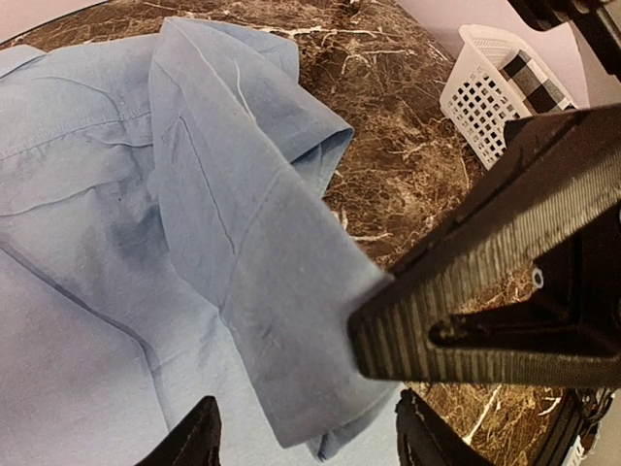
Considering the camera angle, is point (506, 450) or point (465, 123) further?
point (465, 123)

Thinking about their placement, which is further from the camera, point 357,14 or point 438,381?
point 357,14

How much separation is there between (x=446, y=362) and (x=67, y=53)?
0.340 meters

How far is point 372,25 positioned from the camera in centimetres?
40.4

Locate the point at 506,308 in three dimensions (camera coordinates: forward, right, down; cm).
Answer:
(7.6, 5.5, 2.0)

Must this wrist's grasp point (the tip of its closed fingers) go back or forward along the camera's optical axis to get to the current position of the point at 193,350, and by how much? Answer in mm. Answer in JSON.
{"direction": "forward", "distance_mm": 102}

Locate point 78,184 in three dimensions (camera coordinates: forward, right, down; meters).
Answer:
(0.199, -0.160, -0.035)

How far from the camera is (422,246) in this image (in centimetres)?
6.6

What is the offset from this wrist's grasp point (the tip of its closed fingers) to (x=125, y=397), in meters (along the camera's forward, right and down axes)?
(0.074, -0.110, 0.045)

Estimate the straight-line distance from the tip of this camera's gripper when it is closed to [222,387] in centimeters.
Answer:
11.9

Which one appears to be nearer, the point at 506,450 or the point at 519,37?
the point at 506,450

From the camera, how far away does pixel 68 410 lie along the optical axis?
0.150 metres

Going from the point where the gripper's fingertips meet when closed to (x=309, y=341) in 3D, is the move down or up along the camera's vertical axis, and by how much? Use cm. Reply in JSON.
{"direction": "up", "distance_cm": 2.6}

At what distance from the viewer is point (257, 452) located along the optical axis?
7.12 inches

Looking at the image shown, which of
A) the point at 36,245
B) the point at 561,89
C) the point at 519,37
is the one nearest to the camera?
the point at 36,245

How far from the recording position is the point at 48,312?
6.46 inches

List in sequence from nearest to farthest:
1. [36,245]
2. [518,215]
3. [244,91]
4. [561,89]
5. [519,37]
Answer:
[518,215] → [36,245] → [244,91] → [561,89] → [519,37]

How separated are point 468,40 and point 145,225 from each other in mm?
345

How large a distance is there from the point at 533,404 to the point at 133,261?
41.0cm

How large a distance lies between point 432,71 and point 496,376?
461mm

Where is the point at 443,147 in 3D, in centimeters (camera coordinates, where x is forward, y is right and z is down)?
(35.2, 16.4, -10.0)

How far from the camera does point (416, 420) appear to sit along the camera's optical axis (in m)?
0.070

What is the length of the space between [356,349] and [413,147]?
31.0 centimetres

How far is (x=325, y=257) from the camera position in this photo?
8.1cm

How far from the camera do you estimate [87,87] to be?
218mm

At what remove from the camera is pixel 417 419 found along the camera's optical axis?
0.071 m
